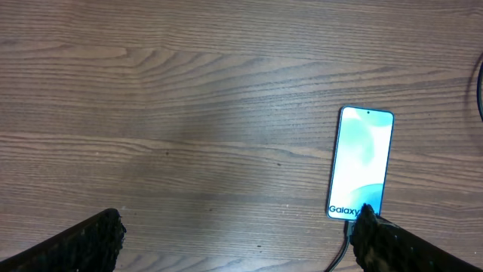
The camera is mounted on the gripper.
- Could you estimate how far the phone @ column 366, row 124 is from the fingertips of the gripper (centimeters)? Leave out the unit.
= 30.3
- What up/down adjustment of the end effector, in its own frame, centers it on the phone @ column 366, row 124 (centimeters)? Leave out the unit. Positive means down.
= 6.2
